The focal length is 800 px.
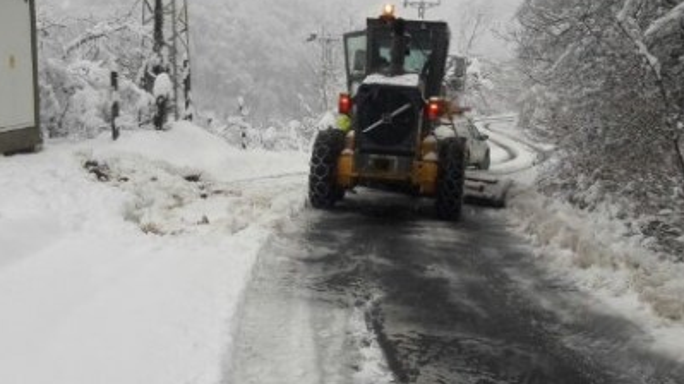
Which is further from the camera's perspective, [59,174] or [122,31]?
[122,31]

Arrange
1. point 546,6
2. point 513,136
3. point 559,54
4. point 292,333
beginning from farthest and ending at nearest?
1. point 513,136
2. point 546,6
3. point 559,54
4. point 292,333

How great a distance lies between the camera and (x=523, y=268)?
8056 mm

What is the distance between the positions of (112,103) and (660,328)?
10407 millimetres

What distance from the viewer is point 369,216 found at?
10515 mm

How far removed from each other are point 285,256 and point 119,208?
7.50 feet

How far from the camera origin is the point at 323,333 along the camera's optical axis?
5.77m

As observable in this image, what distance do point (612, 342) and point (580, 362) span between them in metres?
0.55

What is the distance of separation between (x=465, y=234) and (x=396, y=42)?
3.15 meters

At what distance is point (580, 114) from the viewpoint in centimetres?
1119

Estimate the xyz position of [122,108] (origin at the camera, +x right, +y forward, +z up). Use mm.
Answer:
(-4398, 15914, 1666)

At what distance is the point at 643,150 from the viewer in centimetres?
896

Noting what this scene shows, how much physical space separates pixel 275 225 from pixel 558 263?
3.09 meters

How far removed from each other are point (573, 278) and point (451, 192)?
295 centimetres

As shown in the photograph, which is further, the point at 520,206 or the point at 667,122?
the point at 520,206

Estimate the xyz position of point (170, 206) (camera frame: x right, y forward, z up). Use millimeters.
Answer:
(-2119, 9854, -180)

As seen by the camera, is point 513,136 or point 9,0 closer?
point 9,0

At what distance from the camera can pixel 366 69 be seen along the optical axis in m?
11.8

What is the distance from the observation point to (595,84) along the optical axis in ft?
34.4

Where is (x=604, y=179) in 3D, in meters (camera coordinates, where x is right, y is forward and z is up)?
(3.39, 10.56, 0.17)

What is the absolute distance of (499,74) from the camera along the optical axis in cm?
5931

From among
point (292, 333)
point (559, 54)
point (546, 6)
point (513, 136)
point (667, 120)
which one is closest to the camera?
point (292, 333)

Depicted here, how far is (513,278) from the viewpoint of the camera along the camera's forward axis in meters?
7.66
